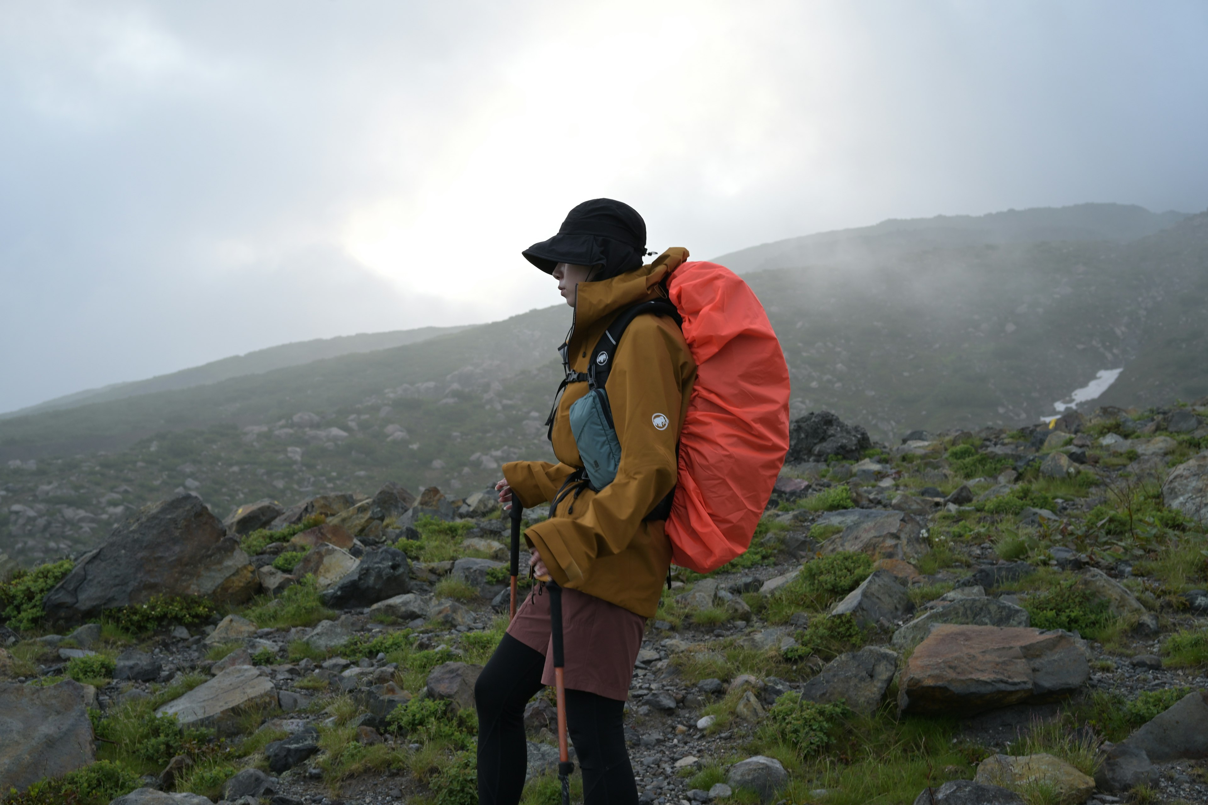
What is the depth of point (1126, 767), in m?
3.623
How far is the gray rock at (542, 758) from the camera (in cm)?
459.4
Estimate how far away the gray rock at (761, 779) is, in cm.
409.8
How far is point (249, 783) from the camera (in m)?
4.469
